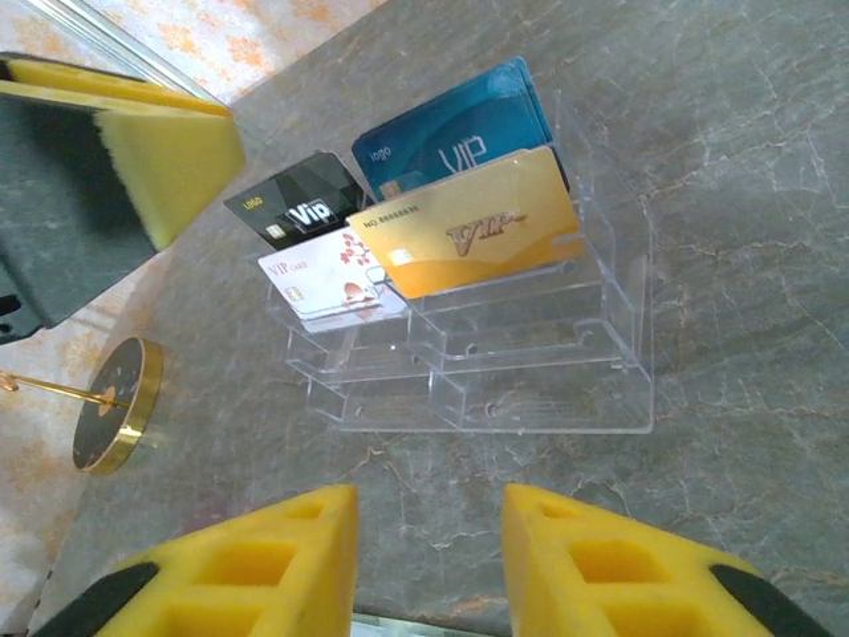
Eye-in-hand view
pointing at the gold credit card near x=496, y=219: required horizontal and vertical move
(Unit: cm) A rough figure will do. Right by 3 cm and up by 1 cm.
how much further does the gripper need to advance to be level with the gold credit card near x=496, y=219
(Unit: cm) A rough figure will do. 14 cm.
